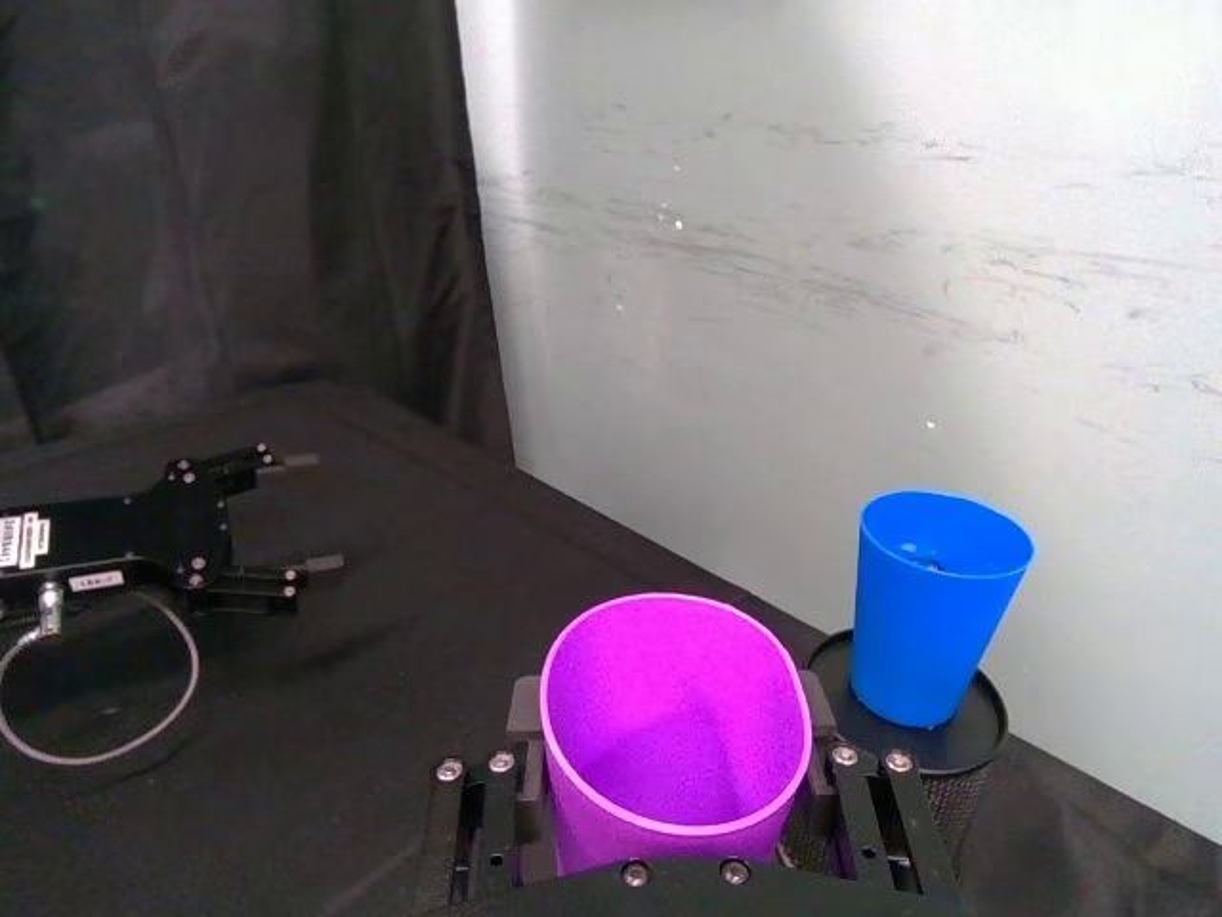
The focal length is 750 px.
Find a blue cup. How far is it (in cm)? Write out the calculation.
Pixel: (944, 535)
Edge pixels: (864, 704), (964, 499)
Span in pixels = √((964 - 864)² + (704 - 499)²) = 228 px
Actual span ≈ 9.5 cm
Depth = focal length · actual span / span in pixels = 750 · 9.5 / 228 = 31.2 cm
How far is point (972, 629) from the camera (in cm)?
27.5
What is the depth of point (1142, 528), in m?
0.620
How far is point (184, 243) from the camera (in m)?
0.761
